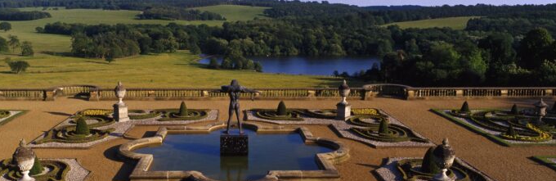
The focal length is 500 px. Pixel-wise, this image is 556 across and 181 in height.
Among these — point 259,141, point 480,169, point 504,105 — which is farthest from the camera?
point 504,105

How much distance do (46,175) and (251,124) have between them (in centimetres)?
1273

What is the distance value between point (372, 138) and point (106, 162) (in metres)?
13.9

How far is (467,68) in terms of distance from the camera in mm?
73870

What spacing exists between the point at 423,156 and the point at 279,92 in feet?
59.8

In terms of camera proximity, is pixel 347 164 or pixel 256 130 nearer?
pixel 347 164

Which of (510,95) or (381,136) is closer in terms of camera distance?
(381,136)

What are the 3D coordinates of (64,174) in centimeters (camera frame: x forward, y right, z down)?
(1994, -872, 343)

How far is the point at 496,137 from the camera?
28.5 metres

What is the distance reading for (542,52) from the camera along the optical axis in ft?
236

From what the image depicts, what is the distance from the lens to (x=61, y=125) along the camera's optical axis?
29.6 metres

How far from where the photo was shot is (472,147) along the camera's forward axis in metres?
26.5

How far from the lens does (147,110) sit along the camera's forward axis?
114ft

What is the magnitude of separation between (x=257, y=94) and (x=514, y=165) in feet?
69.7

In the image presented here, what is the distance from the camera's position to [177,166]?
21.9m

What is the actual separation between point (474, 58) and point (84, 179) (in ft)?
226

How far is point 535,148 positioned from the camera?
26304 mm

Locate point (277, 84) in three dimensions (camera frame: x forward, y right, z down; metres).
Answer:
(70.82, -0.12, -0.79)

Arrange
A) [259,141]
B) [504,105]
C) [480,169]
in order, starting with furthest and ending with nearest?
[504,105] → [259,141] → [480,169]

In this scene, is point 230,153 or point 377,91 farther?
point 377,91

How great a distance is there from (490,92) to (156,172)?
31.9 meters

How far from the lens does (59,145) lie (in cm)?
2509

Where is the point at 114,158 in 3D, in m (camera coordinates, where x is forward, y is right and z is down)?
(23.17, -7.71, 3.19)
